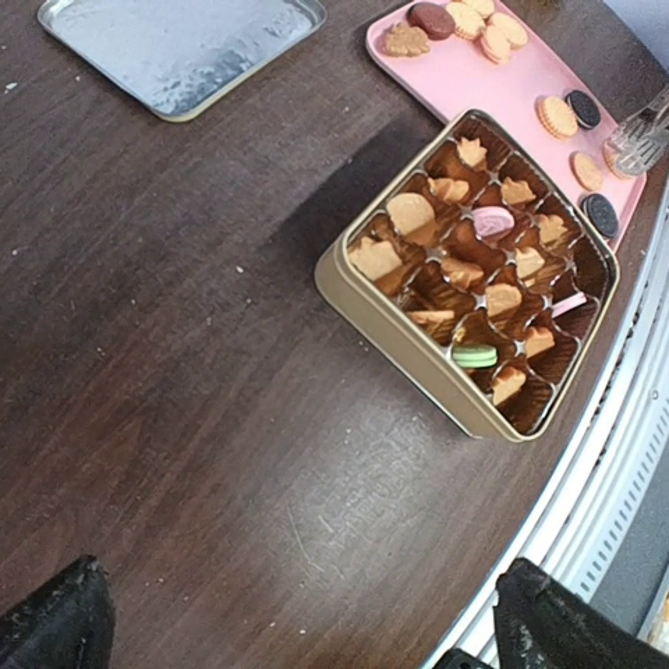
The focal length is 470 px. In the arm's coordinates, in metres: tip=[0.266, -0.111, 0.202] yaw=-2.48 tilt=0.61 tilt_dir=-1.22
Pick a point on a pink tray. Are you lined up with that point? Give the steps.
Pink tray: at (452, 77)
Going straight down, the gripper lands at: (237, 481)
Error right in the image: about 0.179 m
Error up in the image: about 0.339 m
Image right, in the arm's axes = (cos(yaw), sin(yaw)) = (cos(-2.48), sin(-2.48)) = (-0.789, -0.614)
Image up, in the arm's axes = (-sin(yaw), cos(yaw)) = (0.614, -0.789)
Move = error right * image right + error up * image up = 0.179 * (-0.789, -0.614) + 0.339 * (0.614, -0.789) = (0.067, -0.377) m
New position = tip + move = (0.266, -0.111) + (0.067, -0.377) = (0.333, -0.488) m
Distance to move = sqrt(0.067^2 + (-0.377)^2) = 0.383 m
Lined up (within 0.02 m)? 0.383 >= 0.02, so no
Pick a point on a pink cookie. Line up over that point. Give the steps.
Pink cookie: at (492, 222)
Going straight down, the gripper lands at: (237, 481)
Error right in the image: about 0.170 m
Error up in the image: about 0.173 m
Image right, in the arm's axes = (cos(yaw), sin(yaw)) = (cos(-2.48), sin(-2.48)) = (-0.789, -0.614)
Image up, in the arm's axes = (-sin(yaw), cos(yaw)) = (0.614, -0.789)
Move = error right * image right + error up * image up = 0.170 * (-0.789, -0.614) + 0.173 * (0.614, -0.789) = (-0.028, -0.241) m
New position = tip + move = (0.266, -0.111) + (-0.028, -0.241) = (0.238, -0.352) m
Distance to move = sqrt((-0.028)^2 + (-0.241)^2) = 0.243 m
Already lined up (within 0.02 m)? 0.243 >= 0.02, so no
